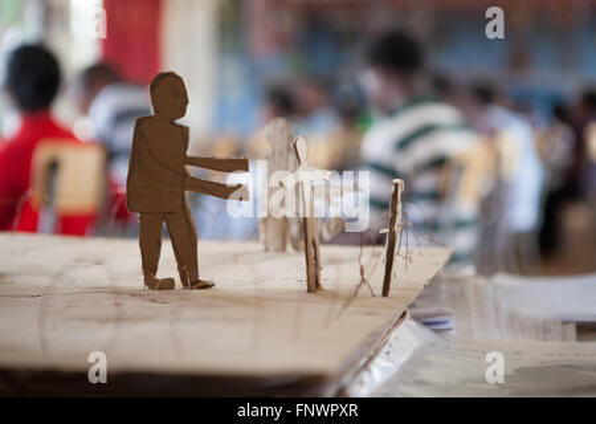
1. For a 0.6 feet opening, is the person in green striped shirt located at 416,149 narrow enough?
nope
